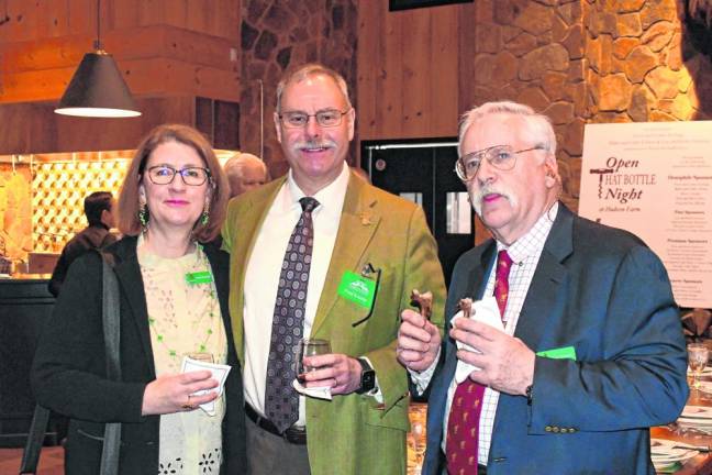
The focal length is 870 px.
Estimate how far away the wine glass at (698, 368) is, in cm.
416.4
